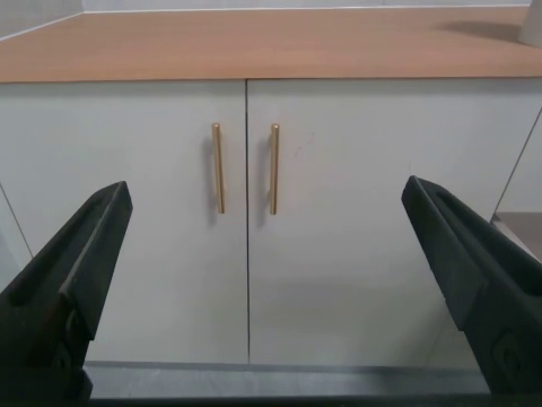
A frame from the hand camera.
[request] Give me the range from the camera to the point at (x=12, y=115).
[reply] 498 millimeters
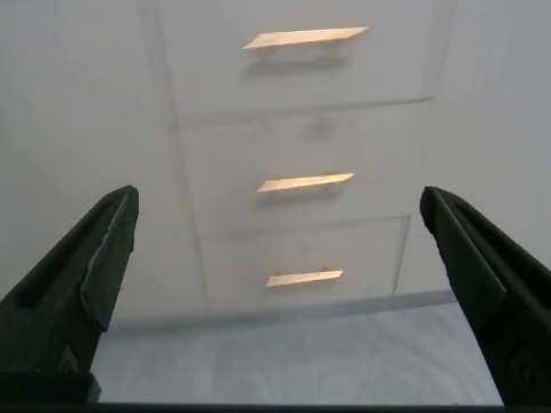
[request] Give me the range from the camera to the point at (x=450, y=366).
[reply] 803 millimeters
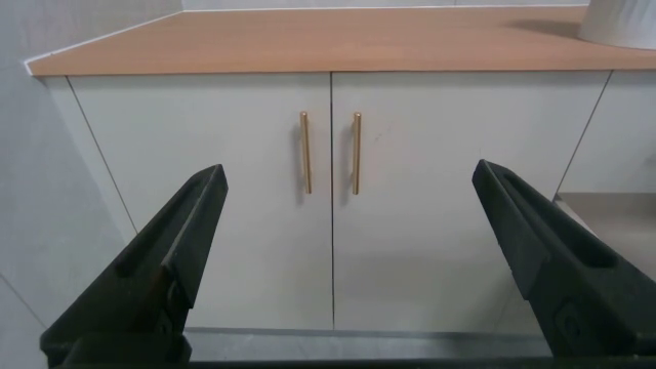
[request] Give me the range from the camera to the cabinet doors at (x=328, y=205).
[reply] 631 millimeters
